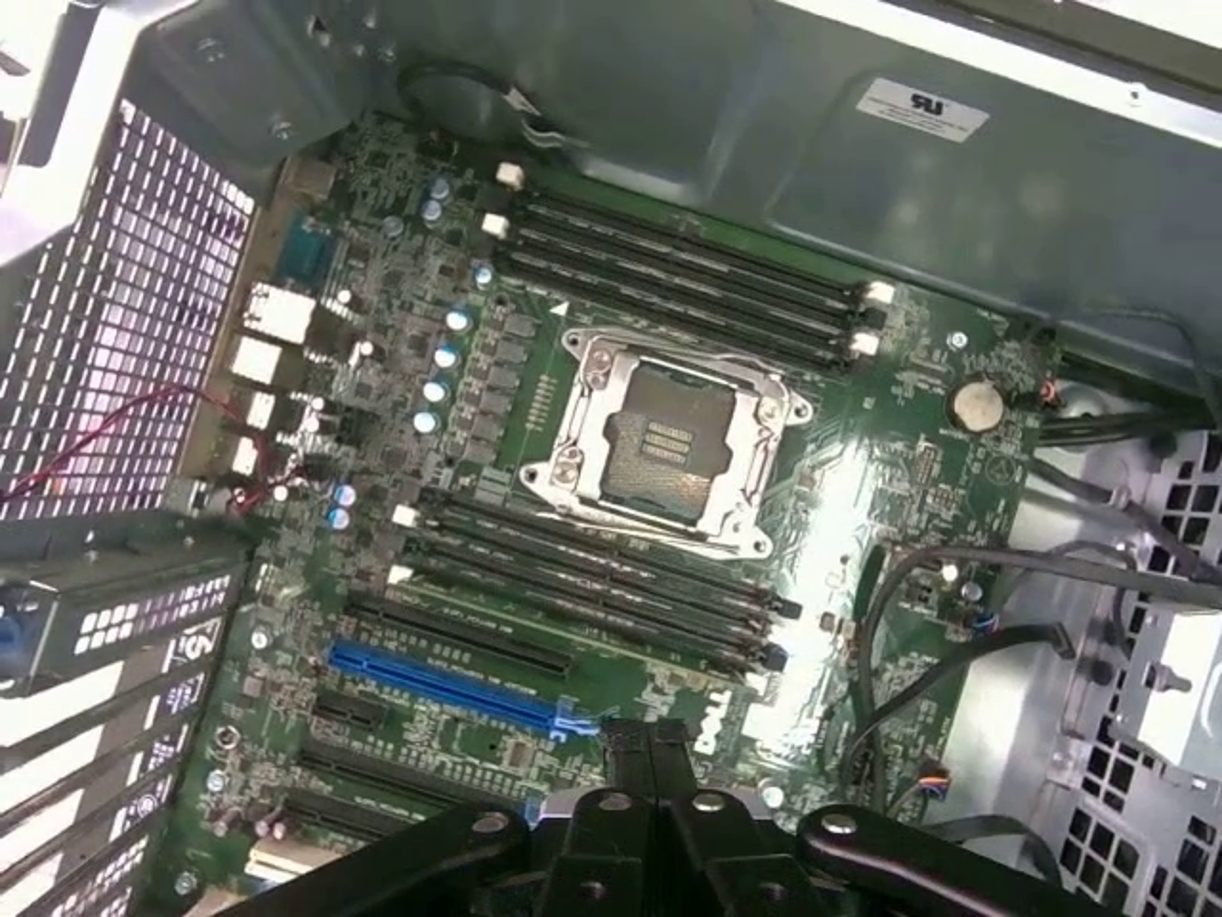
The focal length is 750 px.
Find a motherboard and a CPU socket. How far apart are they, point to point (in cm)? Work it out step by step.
Motherboard: at (579, 453), depth ≈ 29.6 cm
CPU socket: at (669, 440), depth ≈ 29.9 cm
Difference in the image plane ≈ 3.6 cm
Depth difference = 29.9 − 29.6 = 0.3 cm
Distance = √(difference in the image plane² + depth difference²) = √(3.6² + 0.3²) = 3.6 cm
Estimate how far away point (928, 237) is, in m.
0.265
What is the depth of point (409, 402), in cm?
29.9
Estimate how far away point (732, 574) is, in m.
0.300
